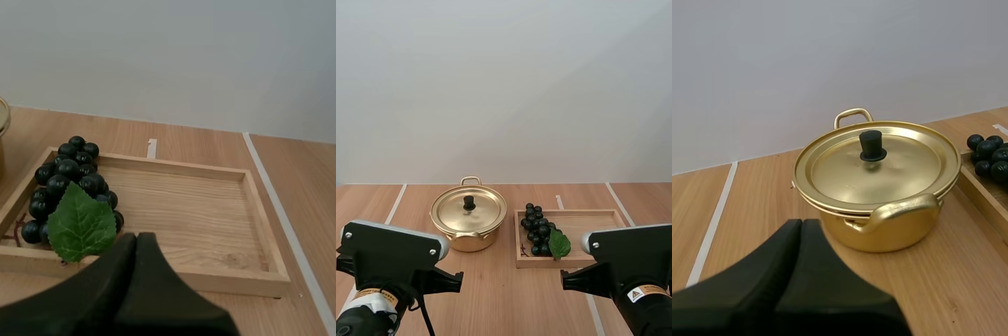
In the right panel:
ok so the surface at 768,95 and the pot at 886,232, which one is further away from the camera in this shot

I'd go with the surface at 768,95.

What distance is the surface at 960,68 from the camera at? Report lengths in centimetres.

Around 45.9cm.

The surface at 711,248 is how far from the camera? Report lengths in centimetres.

The camera is 31.6cm from the surface at 711,248.

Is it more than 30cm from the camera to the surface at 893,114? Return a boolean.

true

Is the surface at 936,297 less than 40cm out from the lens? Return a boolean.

true

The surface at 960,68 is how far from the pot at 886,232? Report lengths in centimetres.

Approximately 35.2cm.

